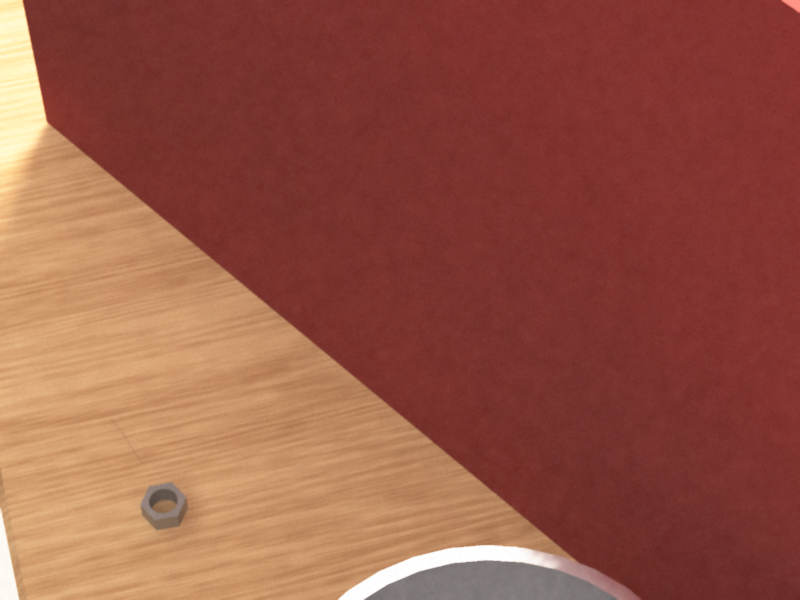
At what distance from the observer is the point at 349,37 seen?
0.535m

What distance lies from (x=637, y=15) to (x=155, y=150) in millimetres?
223

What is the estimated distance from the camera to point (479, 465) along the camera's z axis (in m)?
0.618

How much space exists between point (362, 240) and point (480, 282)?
42mm

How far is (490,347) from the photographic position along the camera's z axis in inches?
22.61

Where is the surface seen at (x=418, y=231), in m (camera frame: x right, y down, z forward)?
(0.004, -0.015, 0.566)

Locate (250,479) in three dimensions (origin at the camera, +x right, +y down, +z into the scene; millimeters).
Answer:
(-36, 43, 625)

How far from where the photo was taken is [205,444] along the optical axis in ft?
2.069

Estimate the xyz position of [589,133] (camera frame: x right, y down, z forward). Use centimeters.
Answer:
(3.6, -3.1, 48.7)

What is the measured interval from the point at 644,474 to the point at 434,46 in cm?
10.9

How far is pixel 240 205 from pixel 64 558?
95mm

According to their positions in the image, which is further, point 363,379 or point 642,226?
point 363,379

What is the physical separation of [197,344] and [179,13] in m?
0.097

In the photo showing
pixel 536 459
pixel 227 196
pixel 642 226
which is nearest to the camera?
pixel 642 226

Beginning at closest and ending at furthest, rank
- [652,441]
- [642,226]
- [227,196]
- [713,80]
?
[713,80] < [642,226] < [652,441] < [227,196]

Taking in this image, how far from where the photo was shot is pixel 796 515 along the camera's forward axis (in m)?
0.517

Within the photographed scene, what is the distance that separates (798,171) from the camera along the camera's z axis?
1.454 ft

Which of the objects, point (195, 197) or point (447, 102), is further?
point (195, 197)

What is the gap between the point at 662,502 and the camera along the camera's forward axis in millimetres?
558

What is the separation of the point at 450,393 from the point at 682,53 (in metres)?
0.174

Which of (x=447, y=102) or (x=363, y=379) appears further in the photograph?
(x=363, y=379)

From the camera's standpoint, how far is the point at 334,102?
558 mm

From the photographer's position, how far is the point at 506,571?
496 millimetres
